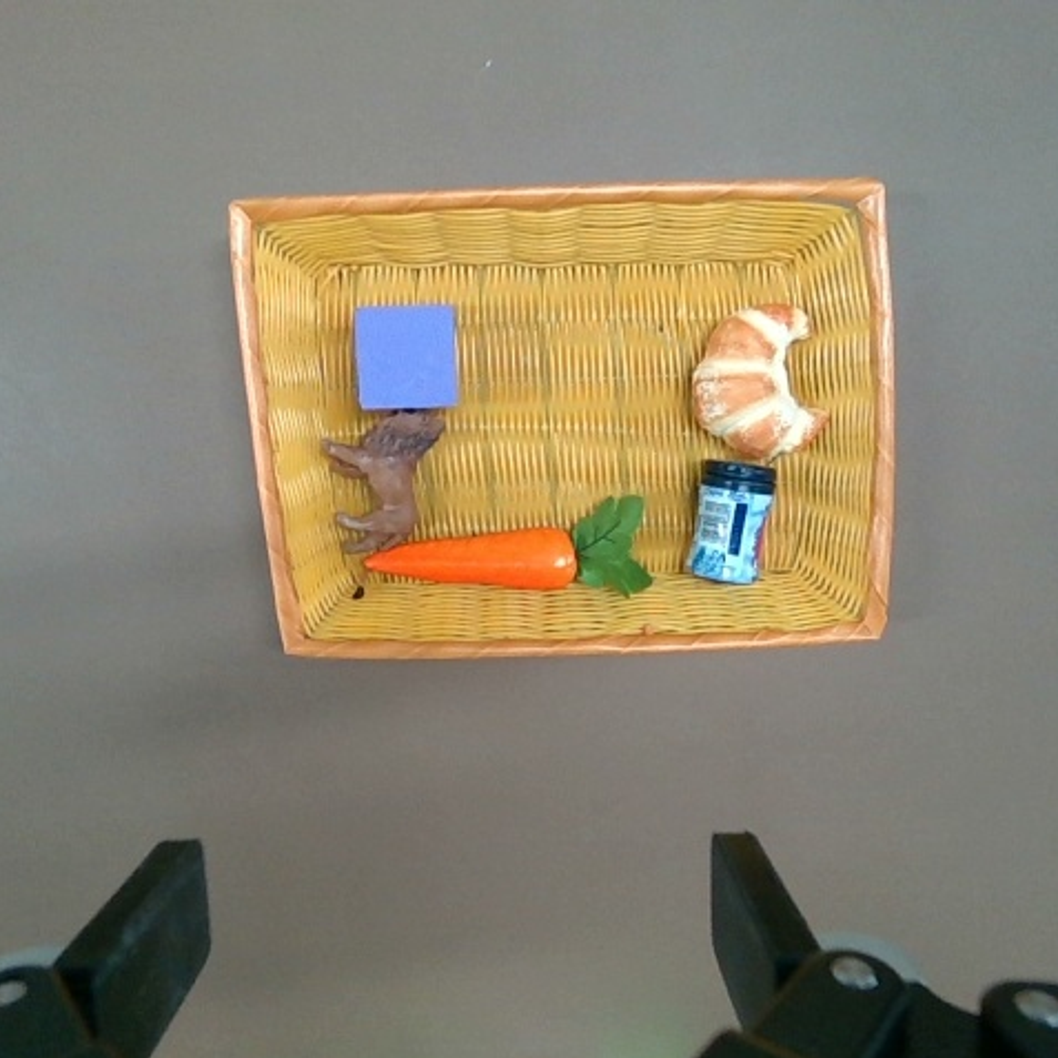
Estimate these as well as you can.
Tell me how long the can near column 739, row 489 is, end to end. In inches, please. Answer in a sentence.
That's around 3.1 inches.
Can the hand, opened 0.7 inches, get around the can near column 739, row 489?
No
Does a 21 inches opening suffice to grasp the yellow tray near column 591, row 293 across its width?
Yes
Would the cube near column 404, row 342 go between two walls 6 inches apart?
Yes
